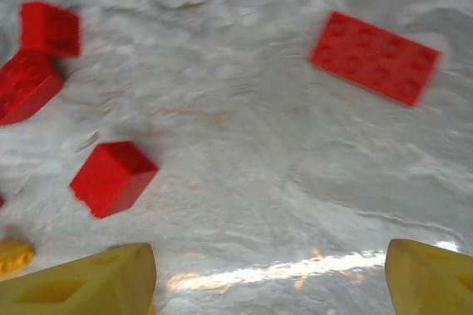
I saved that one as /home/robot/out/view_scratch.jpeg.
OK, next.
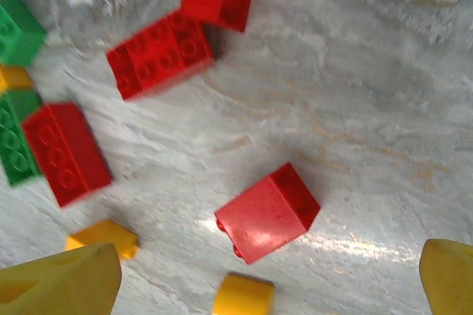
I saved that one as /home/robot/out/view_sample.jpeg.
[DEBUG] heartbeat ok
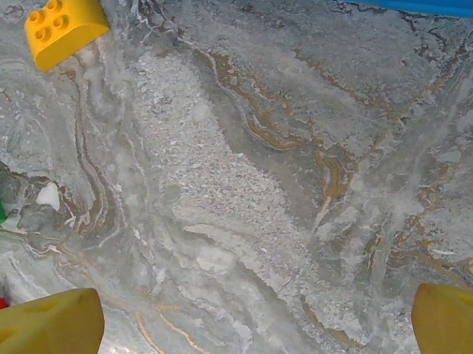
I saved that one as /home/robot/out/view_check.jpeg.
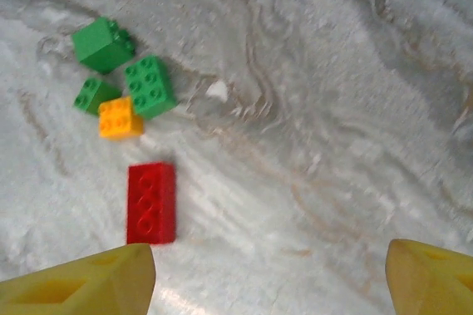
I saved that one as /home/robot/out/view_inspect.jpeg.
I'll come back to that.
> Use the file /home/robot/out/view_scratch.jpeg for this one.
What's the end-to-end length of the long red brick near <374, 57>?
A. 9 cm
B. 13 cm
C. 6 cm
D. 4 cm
C
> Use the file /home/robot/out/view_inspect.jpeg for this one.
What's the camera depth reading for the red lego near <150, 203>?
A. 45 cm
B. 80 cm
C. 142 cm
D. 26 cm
D
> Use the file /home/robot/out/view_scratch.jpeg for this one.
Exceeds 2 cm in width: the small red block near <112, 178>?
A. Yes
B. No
A
